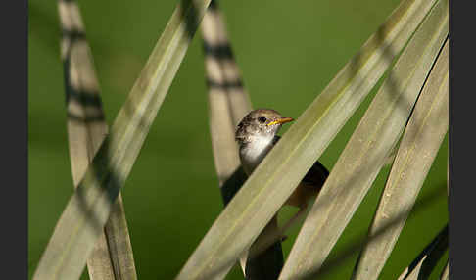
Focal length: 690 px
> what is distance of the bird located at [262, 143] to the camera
Approximately 0.374 m
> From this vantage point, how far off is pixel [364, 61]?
Approximately 0.245 m
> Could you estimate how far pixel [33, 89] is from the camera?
Approximately 0.488 m
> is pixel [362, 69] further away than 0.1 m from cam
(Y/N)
Y
